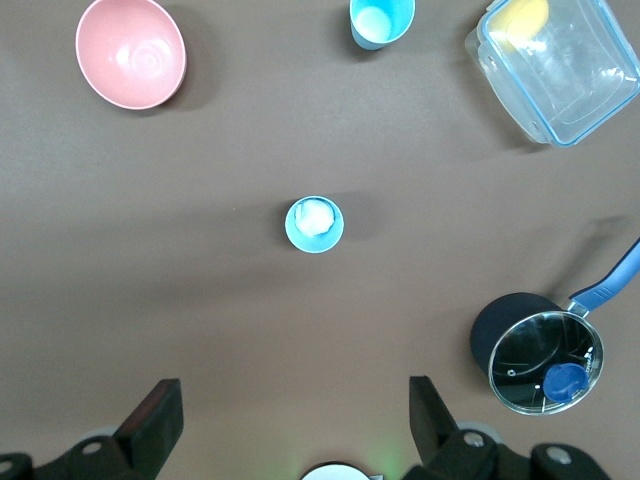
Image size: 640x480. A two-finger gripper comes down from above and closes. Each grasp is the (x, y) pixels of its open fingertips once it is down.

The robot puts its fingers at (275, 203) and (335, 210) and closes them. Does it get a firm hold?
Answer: No

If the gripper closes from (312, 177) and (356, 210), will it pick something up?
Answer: No

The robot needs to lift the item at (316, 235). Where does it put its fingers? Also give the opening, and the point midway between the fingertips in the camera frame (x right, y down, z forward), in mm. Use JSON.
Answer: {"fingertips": [[286, 208], [344, 217]], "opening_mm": 90, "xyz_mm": [-10, -43, 588]}

